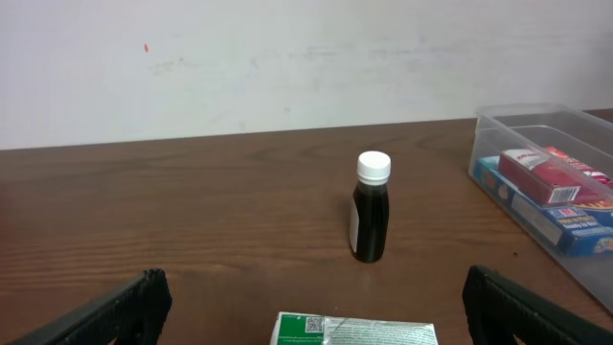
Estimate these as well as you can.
[request] Is the gripper more to the left than the blue box at <565, 225> is? Reply YES or NO.
[reply] YES
[request] Along the approach direction, how far must the gripper still advance to reach the bottle?
[reply] 178mm
[request] Does the extended centerline of the gripper come within 40mm of the bottle? Reply YES or NO.
[reply] NO
